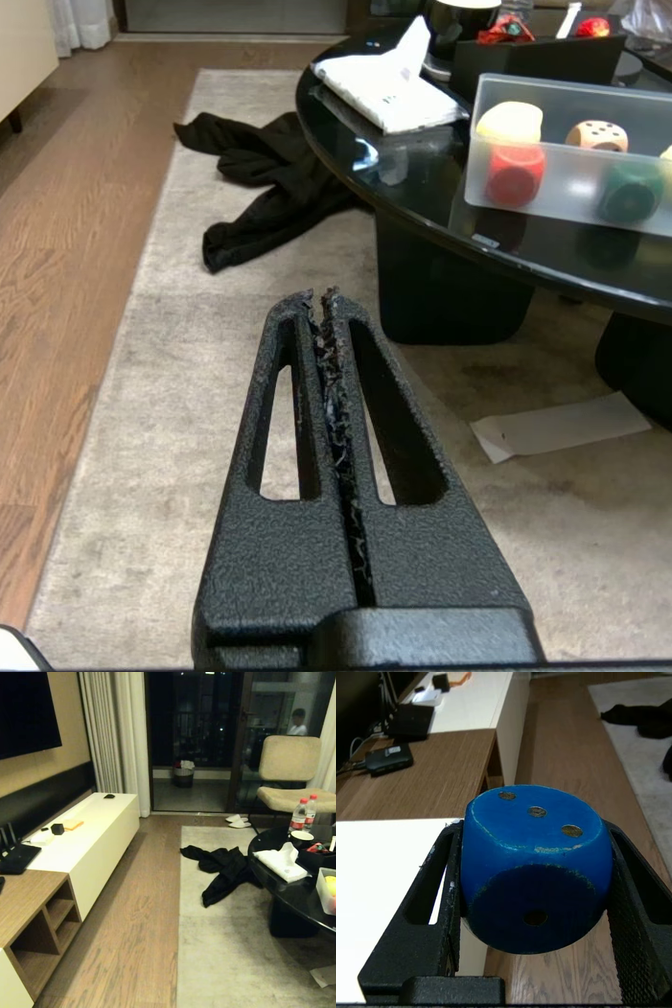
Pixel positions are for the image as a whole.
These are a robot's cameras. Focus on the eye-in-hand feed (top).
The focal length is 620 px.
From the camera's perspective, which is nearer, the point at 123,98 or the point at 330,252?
the point at 330,252

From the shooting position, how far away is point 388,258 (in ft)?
3.306

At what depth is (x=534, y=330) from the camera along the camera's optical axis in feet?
3.835

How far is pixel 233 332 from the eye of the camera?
3.635 feet

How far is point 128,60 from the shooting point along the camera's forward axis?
2180 millimetres

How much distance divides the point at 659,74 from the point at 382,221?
17.29 inches

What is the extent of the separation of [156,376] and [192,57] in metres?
1.632

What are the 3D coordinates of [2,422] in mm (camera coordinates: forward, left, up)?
(913, 510, -133)

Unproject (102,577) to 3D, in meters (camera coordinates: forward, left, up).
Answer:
(0.748, 0.287, -0.297)

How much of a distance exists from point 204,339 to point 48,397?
278 millimetres

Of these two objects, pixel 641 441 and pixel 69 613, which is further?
pixel 641 441

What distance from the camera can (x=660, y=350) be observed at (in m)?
0.970

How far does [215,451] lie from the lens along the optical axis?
2.973 ft

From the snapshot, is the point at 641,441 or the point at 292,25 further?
the point at 292,25

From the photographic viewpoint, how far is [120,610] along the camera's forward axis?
0.720 meters

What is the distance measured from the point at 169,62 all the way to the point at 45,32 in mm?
558

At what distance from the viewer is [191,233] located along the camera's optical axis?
1.340m
